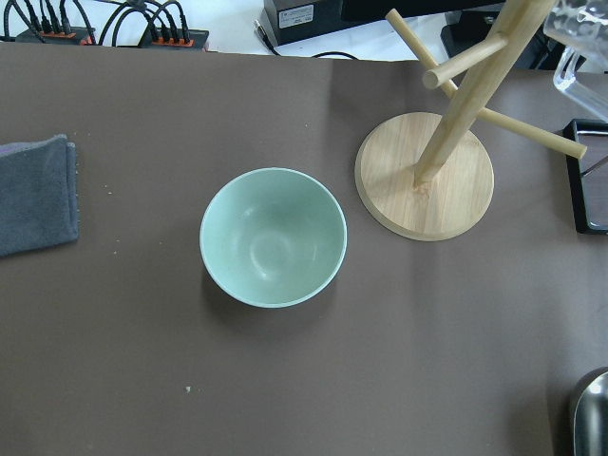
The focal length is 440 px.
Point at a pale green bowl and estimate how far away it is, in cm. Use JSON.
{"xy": [273, 227], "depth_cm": 44.7}
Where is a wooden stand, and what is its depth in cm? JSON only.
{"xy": [423, 170], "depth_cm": 44.8}
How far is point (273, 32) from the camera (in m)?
0.665
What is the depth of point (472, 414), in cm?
40.7
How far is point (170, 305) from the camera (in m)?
0.434
